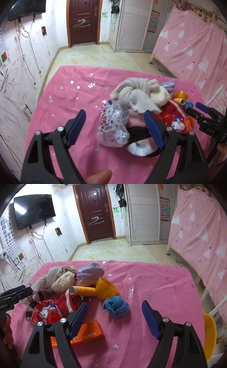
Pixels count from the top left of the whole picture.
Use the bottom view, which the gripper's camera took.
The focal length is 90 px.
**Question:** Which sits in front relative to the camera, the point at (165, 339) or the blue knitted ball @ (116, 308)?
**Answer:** It looks like the point at (165, 339) is nearer.

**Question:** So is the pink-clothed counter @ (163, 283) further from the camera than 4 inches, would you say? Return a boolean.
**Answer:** true

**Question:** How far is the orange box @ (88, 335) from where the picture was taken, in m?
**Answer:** 0.09 metres.

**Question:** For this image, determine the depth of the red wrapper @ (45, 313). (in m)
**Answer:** About 0.10 metres.

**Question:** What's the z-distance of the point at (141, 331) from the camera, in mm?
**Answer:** 110 millimetres, roughly.

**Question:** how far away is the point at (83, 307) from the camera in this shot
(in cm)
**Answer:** Roughly 10 centimetres.

